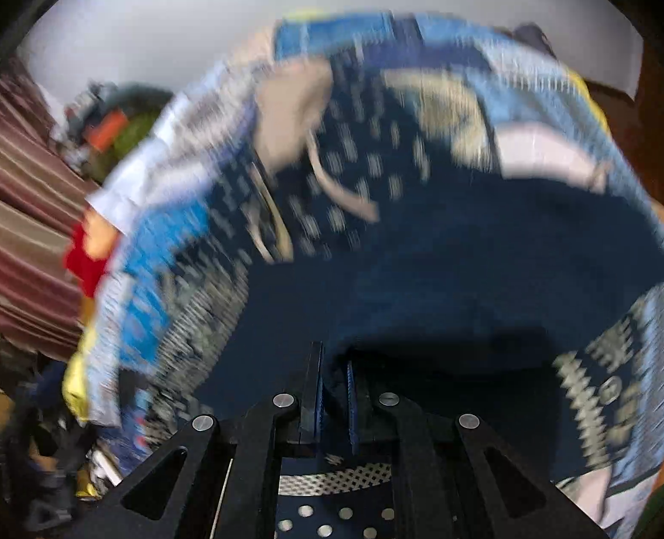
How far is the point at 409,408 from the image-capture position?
0.07 meters

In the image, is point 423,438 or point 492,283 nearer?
point 423,438

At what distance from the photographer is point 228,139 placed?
1.242 ft

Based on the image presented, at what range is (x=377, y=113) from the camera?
189 millimetres

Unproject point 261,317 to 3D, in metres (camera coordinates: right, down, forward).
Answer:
(-0.057, 0.038, 0.203)

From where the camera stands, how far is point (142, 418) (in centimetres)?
25.6

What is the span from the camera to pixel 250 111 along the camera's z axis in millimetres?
396

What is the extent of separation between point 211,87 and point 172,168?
23.6 cm

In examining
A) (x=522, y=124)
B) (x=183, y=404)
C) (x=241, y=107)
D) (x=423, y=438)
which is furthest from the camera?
(x=241, y=107)

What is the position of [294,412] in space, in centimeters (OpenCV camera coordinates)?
(-1.1, 4.2, 6.8)

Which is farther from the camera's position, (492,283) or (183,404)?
(183,404)

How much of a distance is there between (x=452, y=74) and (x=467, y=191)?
0.647ft

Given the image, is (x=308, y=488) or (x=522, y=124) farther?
(x=522, y=124)

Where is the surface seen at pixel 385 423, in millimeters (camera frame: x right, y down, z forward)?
(15, 43, 63)

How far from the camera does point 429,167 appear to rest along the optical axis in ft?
0.52

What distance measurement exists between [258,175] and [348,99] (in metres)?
0.12

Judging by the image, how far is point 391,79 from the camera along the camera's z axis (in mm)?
223

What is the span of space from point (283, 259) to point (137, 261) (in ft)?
0.95

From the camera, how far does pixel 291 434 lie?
0.06 meters

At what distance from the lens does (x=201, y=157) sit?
38.4cm

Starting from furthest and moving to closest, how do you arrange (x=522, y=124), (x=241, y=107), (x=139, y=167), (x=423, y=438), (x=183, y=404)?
(x=139, y=167)
(x=241, y=107)
(x=183, y=404)
(x=522, y=124)
(x=423, y=438)

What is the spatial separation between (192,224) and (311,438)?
35.7 centimetres

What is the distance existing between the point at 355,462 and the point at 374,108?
0.862 feet
